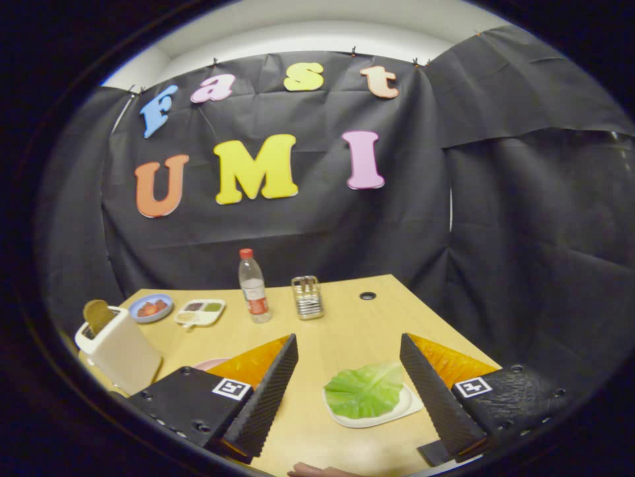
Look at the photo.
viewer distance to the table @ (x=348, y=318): 0.546 metres
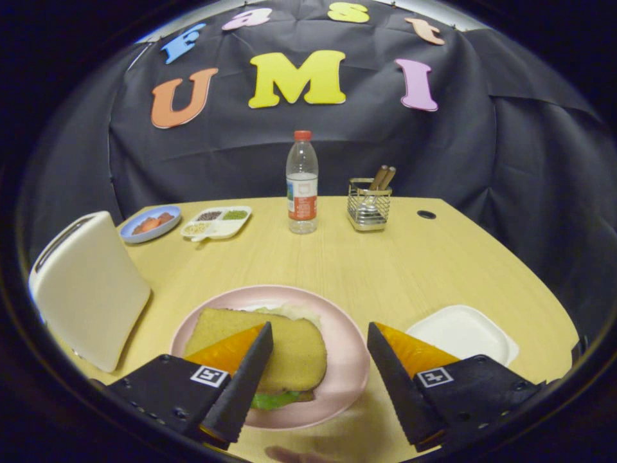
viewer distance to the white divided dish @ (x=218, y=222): 0.472 metres
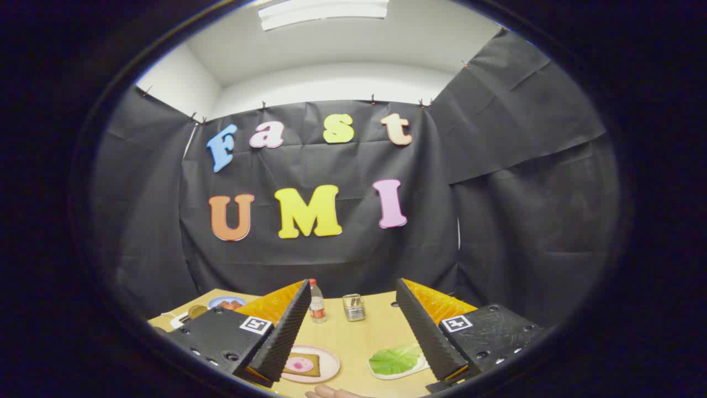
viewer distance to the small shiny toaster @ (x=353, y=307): 0.560 metres
